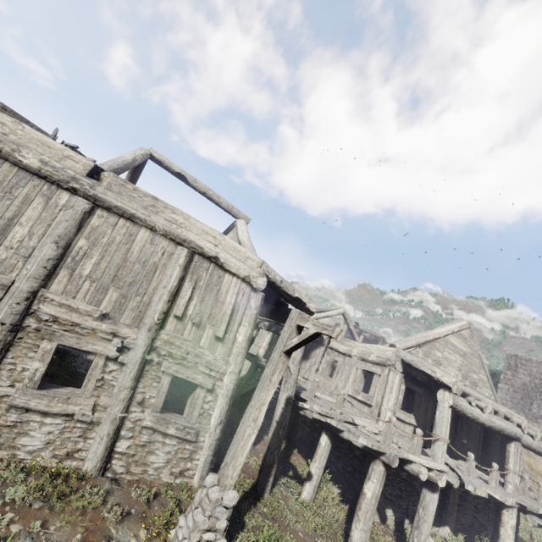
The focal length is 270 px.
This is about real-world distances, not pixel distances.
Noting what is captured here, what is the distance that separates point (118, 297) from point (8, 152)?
345cm

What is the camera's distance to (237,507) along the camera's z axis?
22.0 ft

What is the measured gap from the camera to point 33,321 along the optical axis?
531 cm

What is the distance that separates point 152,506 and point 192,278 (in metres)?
4.84

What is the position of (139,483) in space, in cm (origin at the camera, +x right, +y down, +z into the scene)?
(-289, 466, 596)

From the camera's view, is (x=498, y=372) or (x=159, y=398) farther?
(x=498, y=372)

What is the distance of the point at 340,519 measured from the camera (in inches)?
335

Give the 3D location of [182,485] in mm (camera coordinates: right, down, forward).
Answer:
(-2111, 5121, 6465)

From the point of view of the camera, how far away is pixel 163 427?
632cm

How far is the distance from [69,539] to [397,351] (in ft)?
36.0

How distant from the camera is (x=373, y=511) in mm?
6750

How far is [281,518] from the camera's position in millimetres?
6996

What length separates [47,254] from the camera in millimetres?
5402

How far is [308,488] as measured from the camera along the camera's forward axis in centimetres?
856

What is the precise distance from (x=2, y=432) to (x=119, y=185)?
531 cm

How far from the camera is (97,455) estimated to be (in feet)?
18.3

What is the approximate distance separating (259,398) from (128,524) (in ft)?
10.4

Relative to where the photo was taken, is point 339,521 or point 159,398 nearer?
point 159,398

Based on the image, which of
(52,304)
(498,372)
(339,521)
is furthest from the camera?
(498,372)

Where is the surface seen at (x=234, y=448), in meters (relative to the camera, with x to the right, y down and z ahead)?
(-0.71, 3.41, 5.20)

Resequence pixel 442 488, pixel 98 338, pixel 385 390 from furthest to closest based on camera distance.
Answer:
pixel 442 488 → pixel 385 390 → pixel 98 338

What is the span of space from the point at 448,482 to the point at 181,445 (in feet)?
25.6
